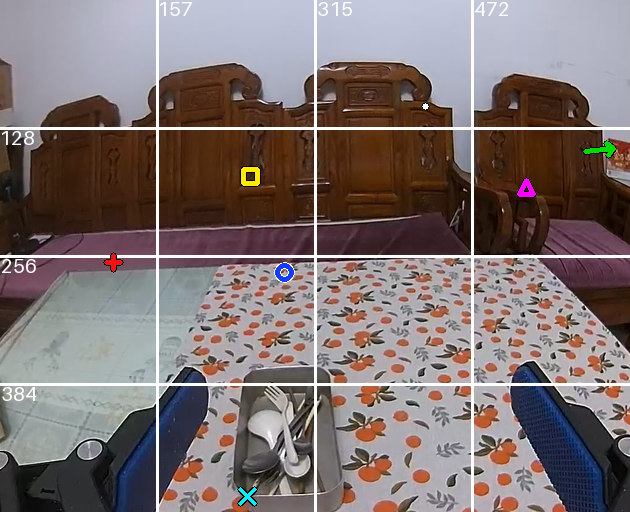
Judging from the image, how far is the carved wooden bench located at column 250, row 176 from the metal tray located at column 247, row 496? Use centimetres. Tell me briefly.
roughly 134 cm
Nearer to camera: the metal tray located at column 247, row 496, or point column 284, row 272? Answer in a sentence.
The metal tray located at column 247, row 496 is nearer the lens.
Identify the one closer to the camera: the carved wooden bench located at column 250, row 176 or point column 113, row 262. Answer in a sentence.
The nearer one is point column 113, row 262.
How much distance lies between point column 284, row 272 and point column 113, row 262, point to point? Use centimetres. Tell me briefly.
Around 79 cm, point to point.
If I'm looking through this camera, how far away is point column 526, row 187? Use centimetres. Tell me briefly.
Roughly 148 cm from the viewpoint.
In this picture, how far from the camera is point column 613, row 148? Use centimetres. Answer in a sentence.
I'd estimate 138 cm.
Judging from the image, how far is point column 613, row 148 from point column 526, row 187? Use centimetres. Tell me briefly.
Estimated: 57 cm.
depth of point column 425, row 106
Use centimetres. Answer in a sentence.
Its depth is about 144 cm.
